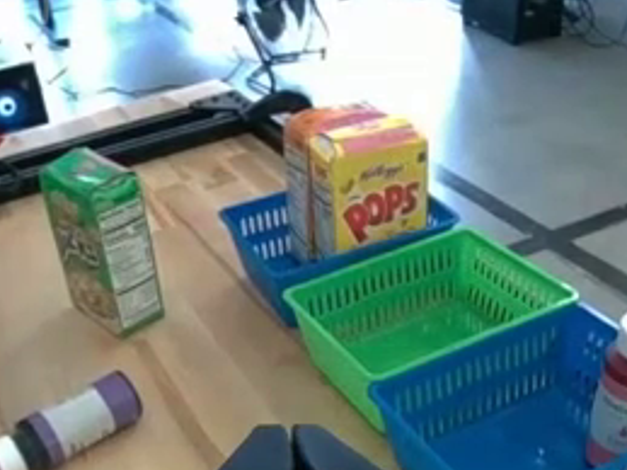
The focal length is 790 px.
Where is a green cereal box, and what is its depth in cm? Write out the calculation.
Pixel: (95, 204)
Edges: (80, 147), (129, 332)
Apparent size = √((129 - 80)² + (332 - 147)²) = 191 px
Actual size ≈ 13.9 cm
Depth = focal length · actual size / apparent size = 790 · 13.9 / 191 = 57.5 cm
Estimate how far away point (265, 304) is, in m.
0.610
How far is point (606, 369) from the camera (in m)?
0.406
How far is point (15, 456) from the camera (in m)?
0.471
